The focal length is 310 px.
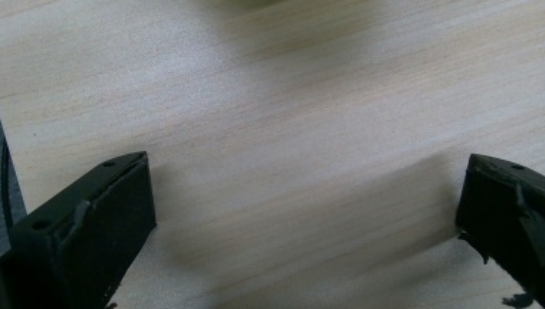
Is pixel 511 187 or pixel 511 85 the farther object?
pixel 511 85

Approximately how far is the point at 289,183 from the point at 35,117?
86 mm

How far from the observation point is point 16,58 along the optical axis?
0.334 feet

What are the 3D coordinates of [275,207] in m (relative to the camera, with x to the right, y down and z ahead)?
(0.001, 0.017, 0.100)

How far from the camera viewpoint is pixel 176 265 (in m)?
0.100

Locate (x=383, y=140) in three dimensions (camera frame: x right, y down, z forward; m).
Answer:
(0.035, -0.005, 0.099)

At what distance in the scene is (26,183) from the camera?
103mm

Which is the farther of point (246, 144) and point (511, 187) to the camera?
point (246, 144)

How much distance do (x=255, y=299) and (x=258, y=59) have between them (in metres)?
0.077

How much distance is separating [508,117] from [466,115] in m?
0.014

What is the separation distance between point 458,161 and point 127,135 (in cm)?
10.7

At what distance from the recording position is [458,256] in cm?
9.9

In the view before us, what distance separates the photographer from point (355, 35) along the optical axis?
0.328 ft

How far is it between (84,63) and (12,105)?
0.027 m

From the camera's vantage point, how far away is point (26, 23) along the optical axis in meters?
0.102

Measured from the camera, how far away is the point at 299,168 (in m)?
0.100

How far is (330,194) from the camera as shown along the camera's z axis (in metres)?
0.099

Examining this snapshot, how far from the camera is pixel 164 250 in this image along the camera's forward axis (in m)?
0.101

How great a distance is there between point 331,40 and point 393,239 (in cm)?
6.7

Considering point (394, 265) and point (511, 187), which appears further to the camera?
point (394, 265)

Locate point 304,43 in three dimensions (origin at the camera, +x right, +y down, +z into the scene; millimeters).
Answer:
(10, -36, 100)
